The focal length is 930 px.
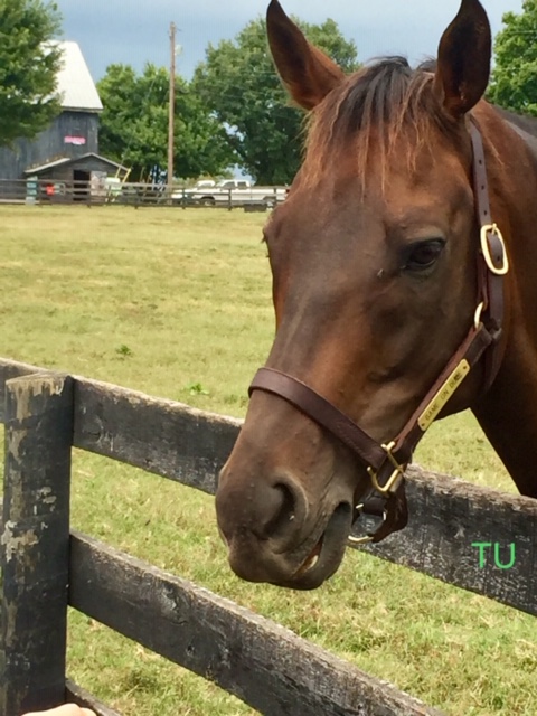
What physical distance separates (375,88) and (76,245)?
787 inches

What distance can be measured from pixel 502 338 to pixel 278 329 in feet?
1.82

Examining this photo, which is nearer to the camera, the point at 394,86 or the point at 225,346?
the point at 394,86

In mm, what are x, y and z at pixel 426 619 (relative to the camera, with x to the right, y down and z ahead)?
(730, 1205, 4312)

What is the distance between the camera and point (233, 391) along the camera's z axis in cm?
895

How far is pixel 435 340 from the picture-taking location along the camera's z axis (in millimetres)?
2025

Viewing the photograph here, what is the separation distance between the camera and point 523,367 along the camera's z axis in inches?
92.1

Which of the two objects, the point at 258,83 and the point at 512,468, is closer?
the point at 512,468

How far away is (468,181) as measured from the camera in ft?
6.98

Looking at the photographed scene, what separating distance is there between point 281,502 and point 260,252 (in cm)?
1965

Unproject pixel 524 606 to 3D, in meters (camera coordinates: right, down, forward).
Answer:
(0.55, 0.54, 2.03)

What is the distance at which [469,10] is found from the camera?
2012 millimetres

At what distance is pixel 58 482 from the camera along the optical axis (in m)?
3.10

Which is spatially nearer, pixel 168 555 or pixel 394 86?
pixel 394 86

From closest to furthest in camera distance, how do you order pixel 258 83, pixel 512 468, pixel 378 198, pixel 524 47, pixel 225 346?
pixel 378 198 → pixel 512 468 → pixel 225 346 → pixel 524 47 → pixel 258 83

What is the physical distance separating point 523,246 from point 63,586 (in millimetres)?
1878

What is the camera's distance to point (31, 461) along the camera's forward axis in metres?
3.05

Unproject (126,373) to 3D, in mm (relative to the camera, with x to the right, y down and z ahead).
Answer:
(-1483, 158, 9797)

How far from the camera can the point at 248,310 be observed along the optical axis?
14750 mm

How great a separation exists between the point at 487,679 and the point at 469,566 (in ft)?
6.10

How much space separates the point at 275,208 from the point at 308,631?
2.55 meters

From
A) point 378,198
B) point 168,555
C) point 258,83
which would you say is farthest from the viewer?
point 258,83

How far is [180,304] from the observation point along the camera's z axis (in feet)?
49.5
